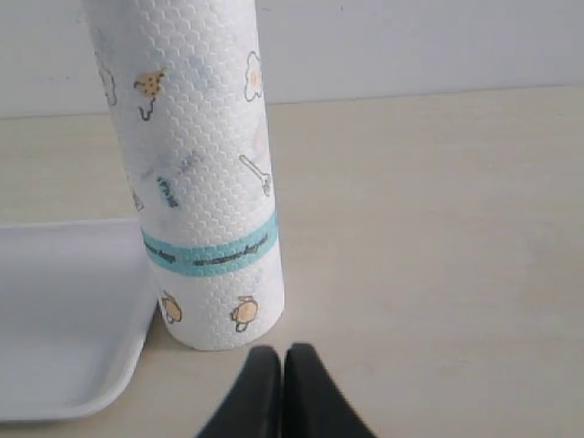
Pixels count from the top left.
Q: Could you work out how far sideways the hand must move to line up with the paper towel roll at x=173, y=33 (centimetres)? Round it.
A: Left: 5 cm
Q: How much does the wrist need to advance for the fingertips to be even with the tray at x=31, y=315 (centimetres)? Round it.
A: 26 cm
Q: Tell me the distance from the camera to the paper towel roll at x=173, y=33. Give it in centimetres. Round it.
A: 26 cm
Q: Should the TCP slide left or right to align with the tray at x=31, y=315?
A: Left
